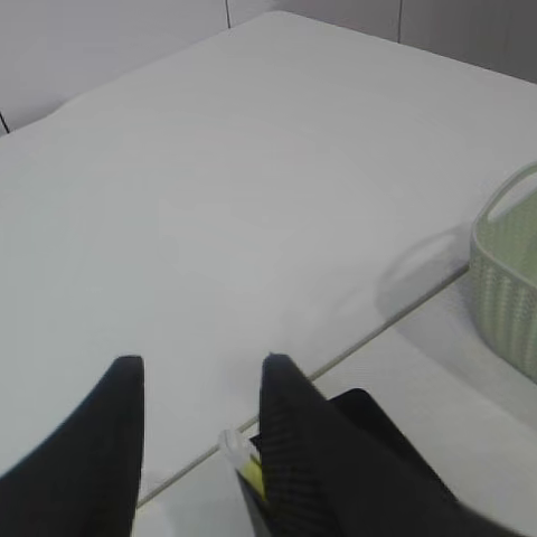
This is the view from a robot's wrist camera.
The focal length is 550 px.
Operator: How far is the green basket at [509, 241] from my fingertips? A rough figure will do.
Robot: It measures 35 cm.
